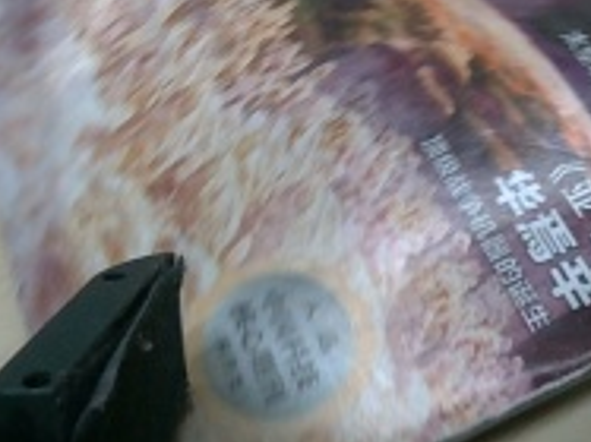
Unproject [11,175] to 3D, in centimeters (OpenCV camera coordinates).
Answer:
(-5.6, -0.9, 14.1)

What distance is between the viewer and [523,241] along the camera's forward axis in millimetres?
114

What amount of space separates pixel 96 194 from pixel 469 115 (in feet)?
0.24

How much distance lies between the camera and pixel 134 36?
0.493ft

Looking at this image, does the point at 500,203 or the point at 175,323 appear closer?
the point at 175,323

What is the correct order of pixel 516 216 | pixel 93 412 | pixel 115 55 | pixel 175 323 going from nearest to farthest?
pixel 93 412, pixel 175 323, pixel 516 216, pixel 115 55

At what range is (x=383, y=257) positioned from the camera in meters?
0.11

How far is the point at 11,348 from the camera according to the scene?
0.12 meters

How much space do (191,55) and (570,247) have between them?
80 millimetres

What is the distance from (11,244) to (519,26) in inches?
4.14

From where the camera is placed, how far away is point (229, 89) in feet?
0.42

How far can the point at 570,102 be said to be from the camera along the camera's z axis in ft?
0.41

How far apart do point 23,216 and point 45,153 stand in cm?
1.4

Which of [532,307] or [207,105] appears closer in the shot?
[532,307]

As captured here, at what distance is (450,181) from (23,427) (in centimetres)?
8.1

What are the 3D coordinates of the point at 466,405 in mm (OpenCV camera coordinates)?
(27, 29, 106)

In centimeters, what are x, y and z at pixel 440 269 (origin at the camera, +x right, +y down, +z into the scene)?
(2.5, 0.8, 11.5)

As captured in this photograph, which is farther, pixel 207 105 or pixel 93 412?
pixel 207 105

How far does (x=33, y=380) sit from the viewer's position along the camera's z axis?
6.9cm

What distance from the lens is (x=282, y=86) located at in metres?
0.13

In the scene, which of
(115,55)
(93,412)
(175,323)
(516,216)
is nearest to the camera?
(93,412)

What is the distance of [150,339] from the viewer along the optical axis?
0.08 metres

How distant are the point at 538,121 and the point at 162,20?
3.19 inches
